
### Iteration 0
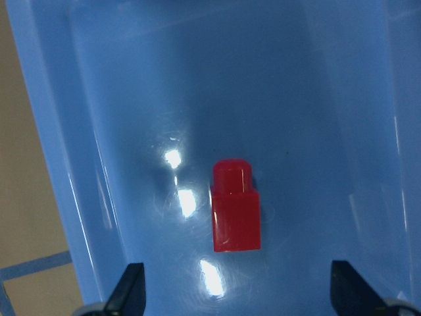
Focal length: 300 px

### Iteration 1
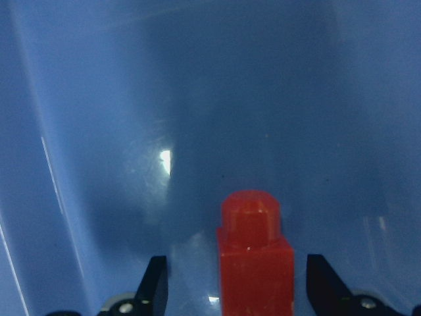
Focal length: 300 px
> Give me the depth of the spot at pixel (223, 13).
about 0.141 m
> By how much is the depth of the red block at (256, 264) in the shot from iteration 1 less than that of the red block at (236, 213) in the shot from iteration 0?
0.066 m
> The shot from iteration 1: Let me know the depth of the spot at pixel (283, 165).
about 0.153 m
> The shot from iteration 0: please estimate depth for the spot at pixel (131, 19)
about 0.205 m
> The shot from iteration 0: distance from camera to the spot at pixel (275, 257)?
about 0.233 m
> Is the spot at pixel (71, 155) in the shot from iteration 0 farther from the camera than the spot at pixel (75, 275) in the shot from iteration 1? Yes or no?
yes
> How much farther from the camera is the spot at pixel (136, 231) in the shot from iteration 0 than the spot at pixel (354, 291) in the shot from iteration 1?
0.060 m
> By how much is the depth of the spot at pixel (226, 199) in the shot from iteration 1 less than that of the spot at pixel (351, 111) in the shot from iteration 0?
0.078 m
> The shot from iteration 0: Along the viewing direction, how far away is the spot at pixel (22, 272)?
about 0.223 m
